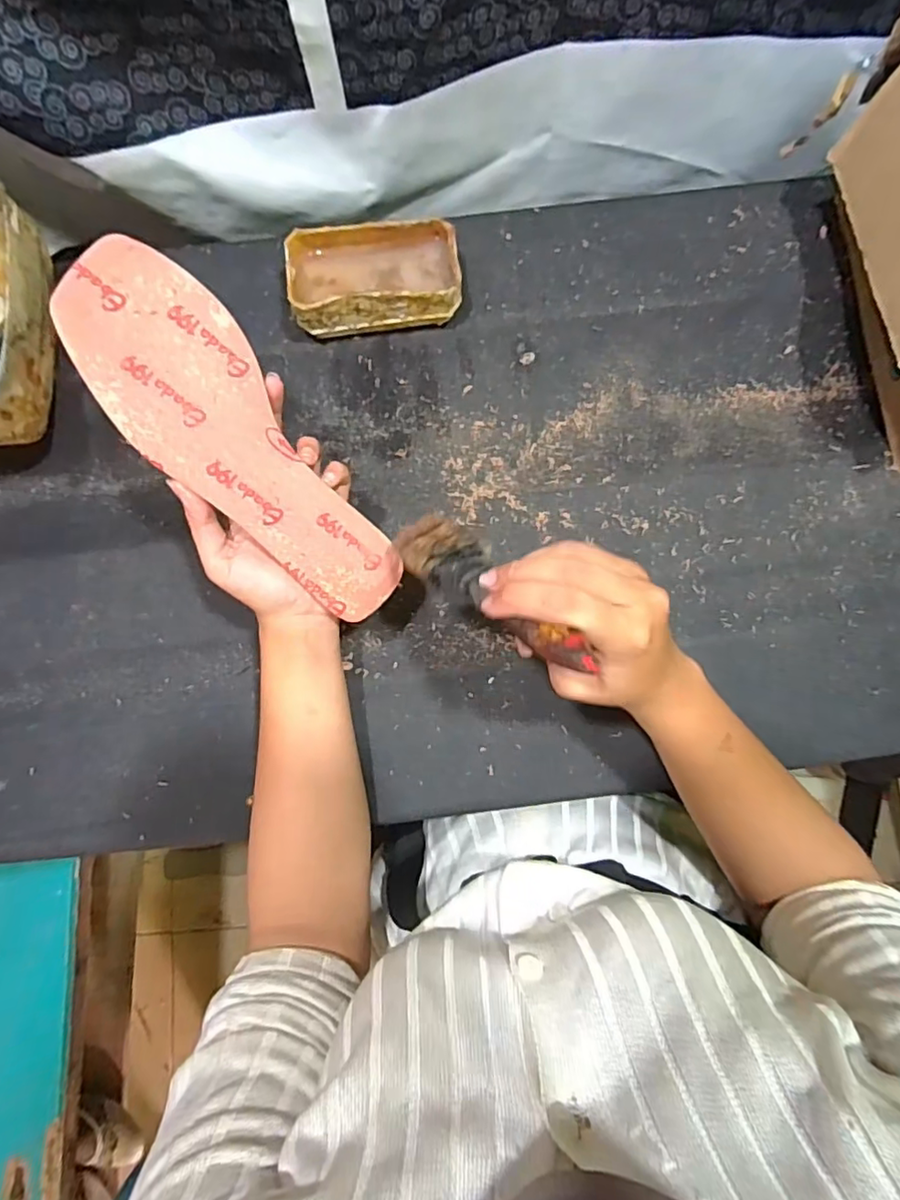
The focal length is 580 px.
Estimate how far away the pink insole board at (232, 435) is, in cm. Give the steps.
Edges: (85, 249), (362, 621)
Actual size ≈ 26.6 cm
Size in pixels = √((362 - 85)² + (621 - 249)²) = 464 px
Distance from the camera = focal length × actual size / size in pixels = 580 × 26.6 / 464 = 33.2 cm
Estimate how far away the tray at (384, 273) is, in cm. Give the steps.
Edges: (286, 287), (461, 270)
Actual size ≈ 13.6 cm
Size in pixels = √((461 - 286)² + (287 - 270)²) = 176 px
Distance from the camera = focal length × actual size / size in pixels = 580 × 13.6 / 176 = 44.8 cm
